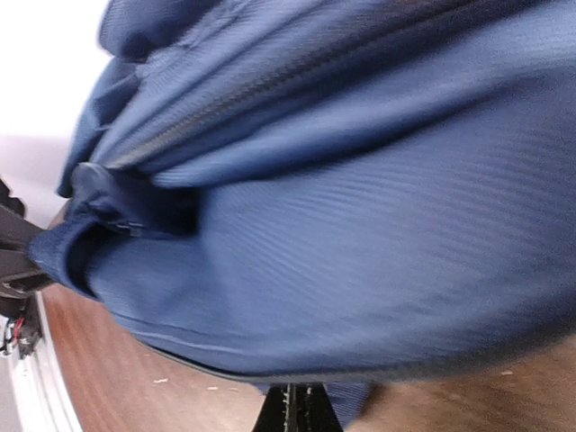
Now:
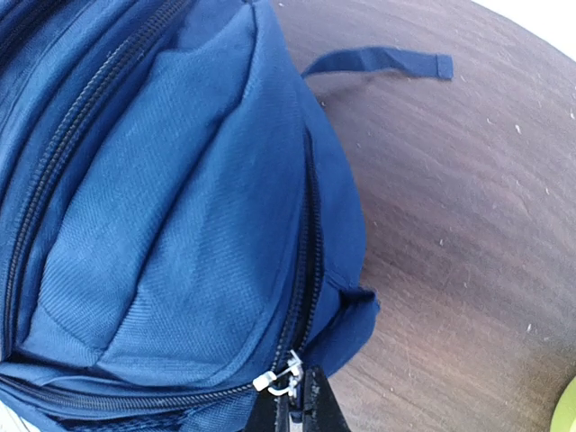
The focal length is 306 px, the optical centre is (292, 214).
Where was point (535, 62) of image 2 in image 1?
out of view
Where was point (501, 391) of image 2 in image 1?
out of view
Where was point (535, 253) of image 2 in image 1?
out of view
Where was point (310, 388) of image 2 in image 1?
on the gripper
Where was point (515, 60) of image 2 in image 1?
out of view
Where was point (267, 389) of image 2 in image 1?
moved
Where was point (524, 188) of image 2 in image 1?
out of view
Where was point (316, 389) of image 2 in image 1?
on the gripper
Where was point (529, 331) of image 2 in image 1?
out of view
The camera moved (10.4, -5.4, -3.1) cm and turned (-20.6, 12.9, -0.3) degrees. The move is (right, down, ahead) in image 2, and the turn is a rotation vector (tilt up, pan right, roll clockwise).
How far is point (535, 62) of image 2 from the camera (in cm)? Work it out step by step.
In image 1: out of view, so can't triangulate
Depth by eye ≈ 23.4 cm
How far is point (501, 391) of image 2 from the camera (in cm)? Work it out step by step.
In image 1: out of view, so can't triangulate
Depth by eye ≈ 17.3 cm
